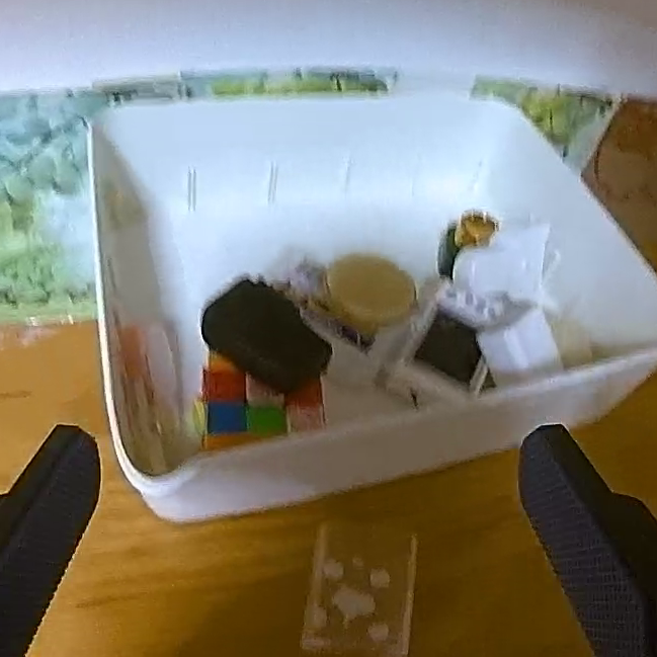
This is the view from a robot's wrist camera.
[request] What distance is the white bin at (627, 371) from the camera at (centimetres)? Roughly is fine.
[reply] 31
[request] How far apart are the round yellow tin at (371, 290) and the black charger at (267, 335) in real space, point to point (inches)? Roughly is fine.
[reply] 4
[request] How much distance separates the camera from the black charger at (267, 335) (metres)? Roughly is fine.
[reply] 0.28
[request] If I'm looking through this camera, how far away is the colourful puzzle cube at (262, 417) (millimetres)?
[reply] 277
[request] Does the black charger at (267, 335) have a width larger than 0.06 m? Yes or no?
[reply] no
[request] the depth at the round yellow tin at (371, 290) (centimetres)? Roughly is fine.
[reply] 35
